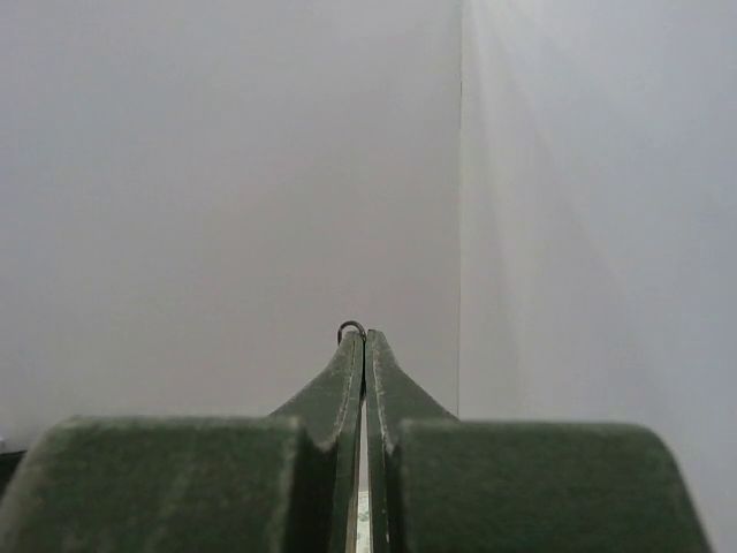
[INFO] lens-to-point (4, 414) distance: 77.5 centimetres
[INFO] point (185, 309) farther than point (55, 174) by: 10.4 centimetres
[INFO] point (166, 158) camera range: 68.0 centimetres
[INFO] point (5, 154) distance from viewpoint: 64.3 centimetres
[INFO] depth of point (65, 74): 62.2 centimetres
[INFO] Distance (point (65, 74), point (4, 414)): 57.9 centimetres
